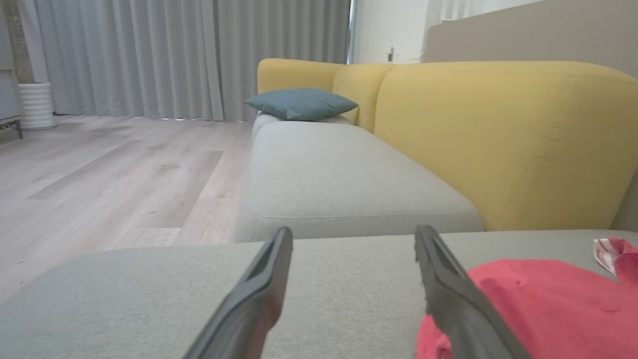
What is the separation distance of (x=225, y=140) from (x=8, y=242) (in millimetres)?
1758

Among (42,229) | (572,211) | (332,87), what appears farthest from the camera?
(332,87)

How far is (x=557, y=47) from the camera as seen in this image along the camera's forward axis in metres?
0.915

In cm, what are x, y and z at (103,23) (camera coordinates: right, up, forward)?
(-209.8, 151.7, 332.2)

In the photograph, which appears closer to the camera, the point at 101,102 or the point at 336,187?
the point at 336,187

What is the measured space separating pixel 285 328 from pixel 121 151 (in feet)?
7.902

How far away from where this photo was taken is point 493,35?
4.006 feet

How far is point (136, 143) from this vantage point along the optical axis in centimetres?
251.6

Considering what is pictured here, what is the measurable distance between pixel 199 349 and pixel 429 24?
2.066m

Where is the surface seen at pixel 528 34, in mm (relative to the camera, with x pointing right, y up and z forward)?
(721, 504, 1039)

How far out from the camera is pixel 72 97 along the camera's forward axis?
3.478 metres

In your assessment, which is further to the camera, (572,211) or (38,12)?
(38,12)

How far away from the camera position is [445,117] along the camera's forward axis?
0.970 m

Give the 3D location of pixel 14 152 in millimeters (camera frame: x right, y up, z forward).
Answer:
(-1962, 171, 2141)

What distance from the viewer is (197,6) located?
11.095ft

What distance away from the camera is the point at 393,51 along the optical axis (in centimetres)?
228.3

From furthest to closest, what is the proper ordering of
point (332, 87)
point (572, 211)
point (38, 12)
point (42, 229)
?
point (38, 12) → point (332, 87) → point (42, 229) → point (572, 211)

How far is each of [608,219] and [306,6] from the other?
11.603 feet

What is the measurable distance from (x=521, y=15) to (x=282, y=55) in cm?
289.3

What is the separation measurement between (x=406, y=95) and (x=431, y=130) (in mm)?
302

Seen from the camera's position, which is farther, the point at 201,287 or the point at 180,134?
the point at 180,134

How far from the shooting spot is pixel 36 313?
32.0 cm

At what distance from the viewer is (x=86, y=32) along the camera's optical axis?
3325 millimetres
